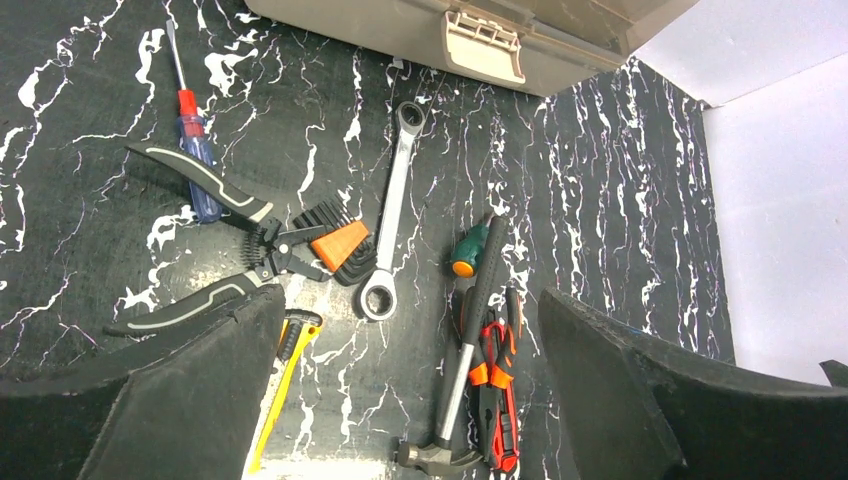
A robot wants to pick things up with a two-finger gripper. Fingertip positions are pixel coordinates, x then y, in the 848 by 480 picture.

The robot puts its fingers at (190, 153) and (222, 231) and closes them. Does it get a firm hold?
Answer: Yes

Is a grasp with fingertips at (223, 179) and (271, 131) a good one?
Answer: No

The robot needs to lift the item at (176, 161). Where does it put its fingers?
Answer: [[171, 205], [240, 178]]

